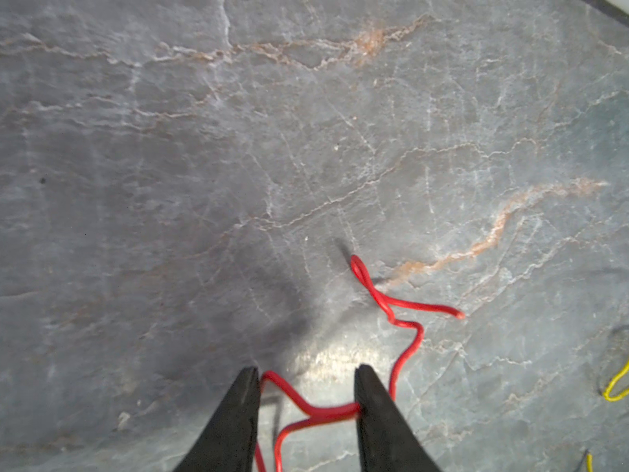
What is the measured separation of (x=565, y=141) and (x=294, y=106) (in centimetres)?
16.9

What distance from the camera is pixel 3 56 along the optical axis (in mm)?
77

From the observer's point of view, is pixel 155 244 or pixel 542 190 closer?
pixel 155 244

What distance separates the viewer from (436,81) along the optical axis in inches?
5.20

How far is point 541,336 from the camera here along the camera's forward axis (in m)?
0.170

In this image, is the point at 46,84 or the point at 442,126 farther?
the point at 442,126

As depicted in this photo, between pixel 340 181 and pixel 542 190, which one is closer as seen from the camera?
pixel 340 181

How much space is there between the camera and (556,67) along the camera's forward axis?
160mm

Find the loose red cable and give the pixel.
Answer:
[327,412]

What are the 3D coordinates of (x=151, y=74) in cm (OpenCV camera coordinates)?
(-5.8, -5.4, 9.1)

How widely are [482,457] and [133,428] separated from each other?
183 mm

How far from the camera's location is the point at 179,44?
0.306 feet

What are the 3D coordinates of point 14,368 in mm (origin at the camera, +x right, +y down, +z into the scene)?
(-99, 41, 83)

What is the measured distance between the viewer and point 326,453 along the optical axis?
12.5 cm

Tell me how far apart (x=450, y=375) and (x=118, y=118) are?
187 mm

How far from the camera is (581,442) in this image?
0.628 feet

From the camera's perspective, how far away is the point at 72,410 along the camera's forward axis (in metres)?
0.089

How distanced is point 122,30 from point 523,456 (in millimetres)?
287
